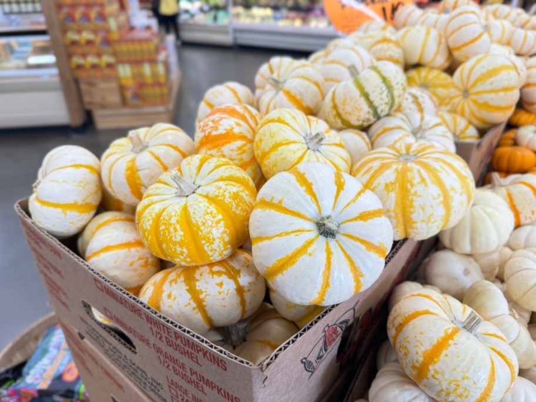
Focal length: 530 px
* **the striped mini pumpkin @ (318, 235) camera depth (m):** 0.33
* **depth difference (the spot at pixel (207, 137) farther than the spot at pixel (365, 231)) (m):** 0.08
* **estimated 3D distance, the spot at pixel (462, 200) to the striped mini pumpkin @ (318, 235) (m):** 0.12
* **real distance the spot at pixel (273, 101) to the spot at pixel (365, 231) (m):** 0.19
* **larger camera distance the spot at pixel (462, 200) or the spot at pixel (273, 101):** spot at pixel (273, 101)
